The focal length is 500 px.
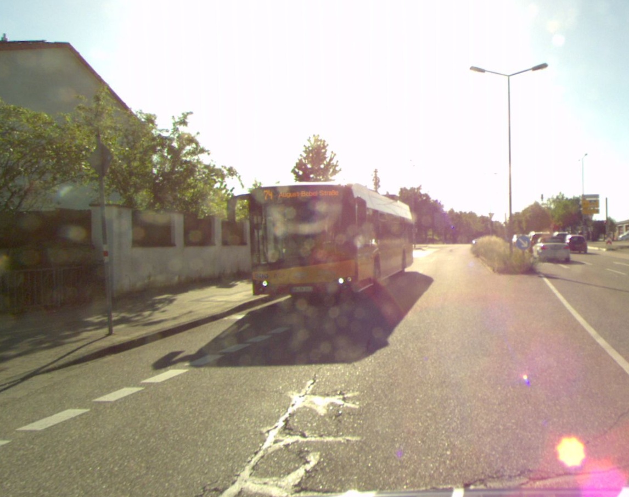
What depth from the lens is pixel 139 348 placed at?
909cm

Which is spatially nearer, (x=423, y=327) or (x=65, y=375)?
(x=65, y=375)

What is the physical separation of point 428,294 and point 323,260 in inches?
145

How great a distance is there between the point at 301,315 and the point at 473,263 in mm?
15600

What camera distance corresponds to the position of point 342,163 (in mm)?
47027

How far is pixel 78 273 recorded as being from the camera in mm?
13360

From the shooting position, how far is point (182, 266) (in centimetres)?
1711

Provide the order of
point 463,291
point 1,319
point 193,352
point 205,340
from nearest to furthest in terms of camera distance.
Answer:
point 193,352
point 205,340
point 1,319
point 463,291

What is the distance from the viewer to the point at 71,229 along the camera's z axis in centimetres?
1450

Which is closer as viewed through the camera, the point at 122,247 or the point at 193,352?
the point at 193,352

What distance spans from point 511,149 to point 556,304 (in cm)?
1175

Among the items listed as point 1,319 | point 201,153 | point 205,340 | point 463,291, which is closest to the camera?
point 205,340

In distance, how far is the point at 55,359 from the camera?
332 inches

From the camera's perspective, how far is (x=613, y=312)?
890 cm

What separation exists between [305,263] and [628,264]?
17107 millimetres

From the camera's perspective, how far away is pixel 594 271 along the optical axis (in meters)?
17.9

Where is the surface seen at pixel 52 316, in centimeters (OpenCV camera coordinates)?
(-511, 142, 1261)

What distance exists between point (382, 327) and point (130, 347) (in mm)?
4050

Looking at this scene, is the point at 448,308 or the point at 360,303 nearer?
the point at 448,308

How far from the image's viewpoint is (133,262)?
49.0 ft

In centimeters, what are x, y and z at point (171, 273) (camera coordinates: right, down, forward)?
(-380, 72, 1654)

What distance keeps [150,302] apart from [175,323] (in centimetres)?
312

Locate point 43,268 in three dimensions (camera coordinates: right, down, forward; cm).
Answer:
(-557, 42, 1326)
